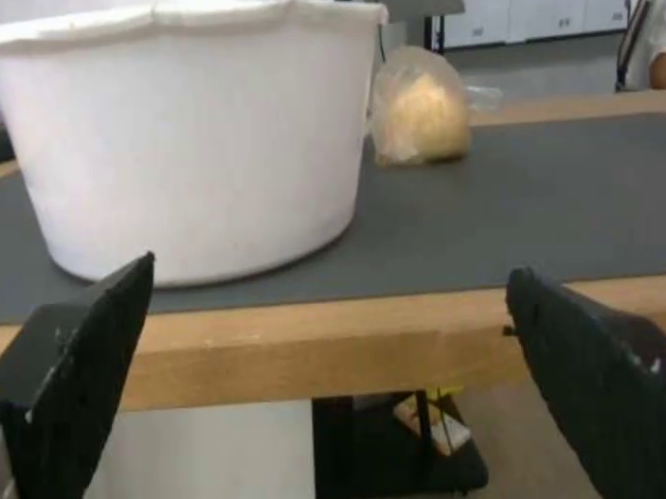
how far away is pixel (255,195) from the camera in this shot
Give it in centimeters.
Approx. 21.3 cm.
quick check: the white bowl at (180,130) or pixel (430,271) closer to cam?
The white bowl at (180,130).
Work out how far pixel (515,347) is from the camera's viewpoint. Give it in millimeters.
Approx. 198 mm.
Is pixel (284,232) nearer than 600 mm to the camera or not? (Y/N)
Y.
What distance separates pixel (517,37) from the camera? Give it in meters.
Approx. 2.932 m.
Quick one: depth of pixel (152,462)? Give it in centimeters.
Approx. 98.9 cm.
